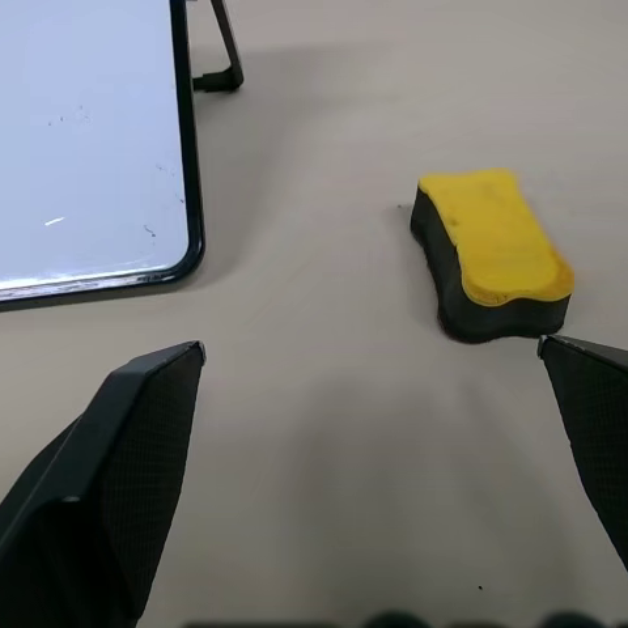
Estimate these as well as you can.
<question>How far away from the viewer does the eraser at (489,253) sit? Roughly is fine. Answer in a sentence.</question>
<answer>The depth is 16 cm.</answer>
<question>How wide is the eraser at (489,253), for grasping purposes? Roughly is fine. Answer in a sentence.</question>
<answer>I'd say 4 cm.</answer>
